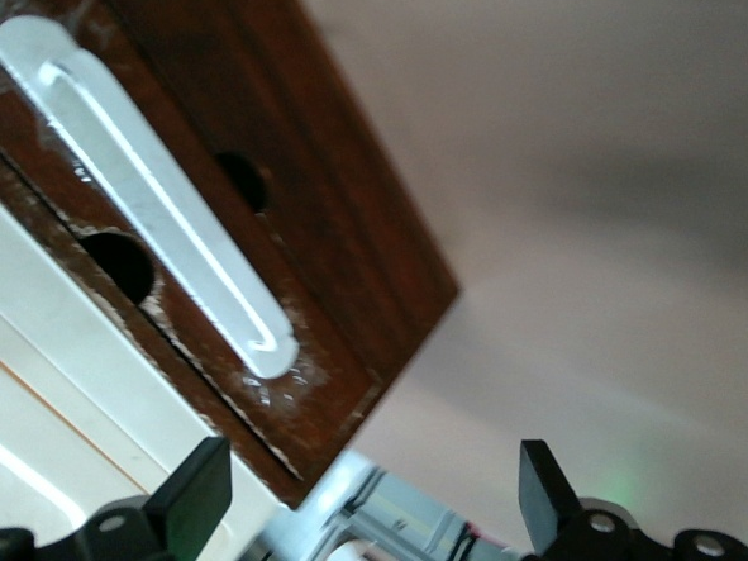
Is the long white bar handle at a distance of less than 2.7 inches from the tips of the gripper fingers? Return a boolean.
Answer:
False
